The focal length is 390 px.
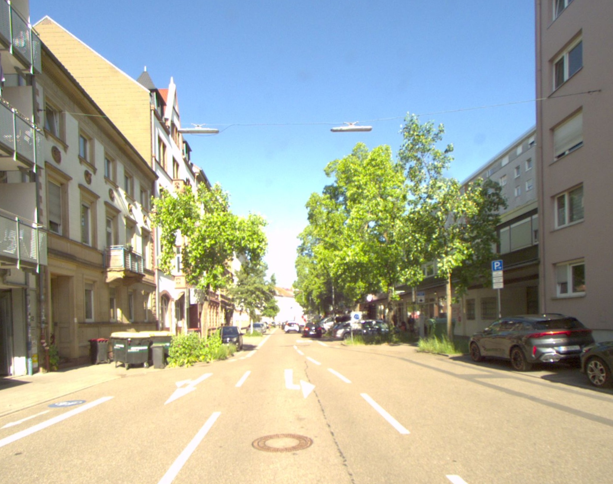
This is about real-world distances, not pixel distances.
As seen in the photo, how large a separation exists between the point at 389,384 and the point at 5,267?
33.9 ft

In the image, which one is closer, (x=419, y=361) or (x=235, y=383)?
(x=235, y=383)

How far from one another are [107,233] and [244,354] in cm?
917

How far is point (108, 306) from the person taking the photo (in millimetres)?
17399

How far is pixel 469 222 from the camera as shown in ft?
63.6

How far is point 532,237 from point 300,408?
19.5 m

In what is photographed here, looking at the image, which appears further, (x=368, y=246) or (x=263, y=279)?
(x=263, y=279)

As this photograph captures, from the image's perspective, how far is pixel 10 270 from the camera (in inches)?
397

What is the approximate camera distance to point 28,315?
38.3ft

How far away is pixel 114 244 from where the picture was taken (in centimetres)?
1923

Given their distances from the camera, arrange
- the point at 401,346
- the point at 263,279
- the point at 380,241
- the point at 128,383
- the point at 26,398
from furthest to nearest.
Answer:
the point at 263,279 > the point at 380,241 > the point at 401,346 > the point at 128,383 > the point at 26,398

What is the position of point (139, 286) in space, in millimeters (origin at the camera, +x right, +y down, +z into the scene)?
(-9456, 2455, 21517)

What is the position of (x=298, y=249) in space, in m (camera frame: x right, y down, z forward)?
(-1.66, 1.51, 67.76)

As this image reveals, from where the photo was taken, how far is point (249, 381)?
10706 millimetres

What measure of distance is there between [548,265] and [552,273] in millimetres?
464

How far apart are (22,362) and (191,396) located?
264 inches

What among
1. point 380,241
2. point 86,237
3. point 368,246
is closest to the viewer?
point 86,237

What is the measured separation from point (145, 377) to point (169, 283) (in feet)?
50.4

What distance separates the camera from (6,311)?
37.5ft

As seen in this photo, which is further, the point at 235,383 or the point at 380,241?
the point at 380,241

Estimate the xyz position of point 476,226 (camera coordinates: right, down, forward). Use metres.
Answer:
(7.56, -0.52, 18.80)

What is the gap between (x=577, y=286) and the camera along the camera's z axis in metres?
17.2

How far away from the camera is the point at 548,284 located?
56.0 feet
